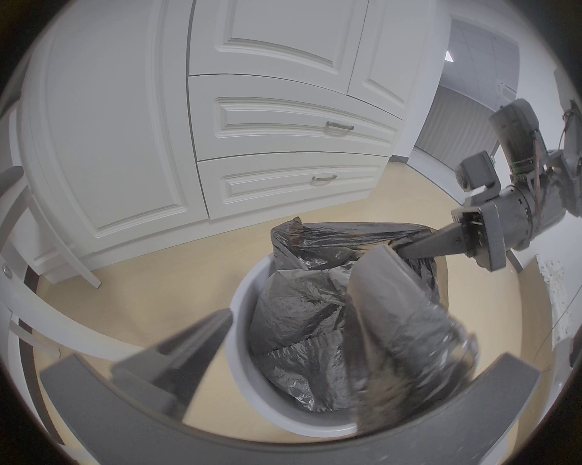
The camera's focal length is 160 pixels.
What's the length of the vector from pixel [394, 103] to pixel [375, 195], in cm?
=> 55.2
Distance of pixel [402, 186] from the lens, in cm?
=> 112.4
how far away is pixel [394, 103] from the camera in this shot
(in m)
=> 0.412
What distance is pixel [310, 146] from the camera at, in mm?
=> 423
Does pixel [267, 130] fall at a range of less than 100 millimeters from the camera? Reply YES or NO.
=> NO
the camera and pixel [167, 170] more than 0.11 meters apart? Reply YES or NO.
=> YES
